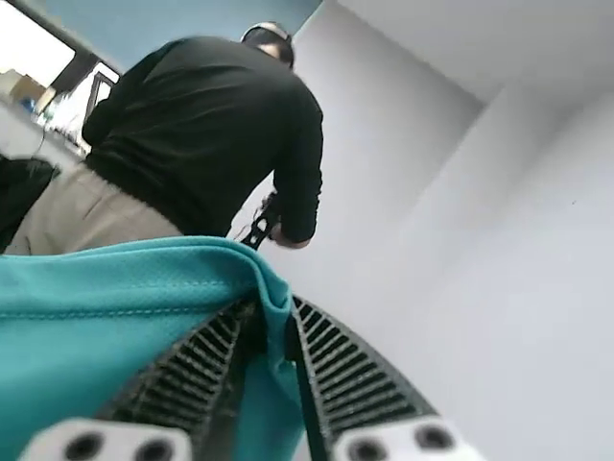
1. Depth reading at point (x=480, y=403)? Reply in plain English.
The distance between the camera and point (x=480, y=403) comes out to 1.2 m.
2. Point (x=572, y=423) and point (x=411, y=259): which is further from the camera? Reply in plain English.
Given point (x=572, y=423) and point (x=411, y=259), the farther one from the lens is point (x=411, y=259).
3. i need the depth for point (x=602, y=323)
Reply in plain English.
Point (x=602, y=323) sits 1.1 m from the camera.
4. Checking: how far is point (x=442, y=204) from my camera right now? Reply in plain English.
As far as I can tell, point (x=442, y=204) is 2.1 m from the camera.
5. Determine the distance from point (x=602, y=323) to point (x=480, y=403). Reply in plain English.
The straight-line distance between point (x=602, y=323) and point (x=480, y=403) is 0.4 m.
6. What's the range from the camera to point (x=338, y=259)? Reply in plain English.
From the viewpoint of this photo, point (x=338, y=259) is 2.3 m away.
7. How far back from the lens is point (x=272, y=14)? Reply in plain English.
The distance from the camera to point (x=272, y=14) is 2.7 m.
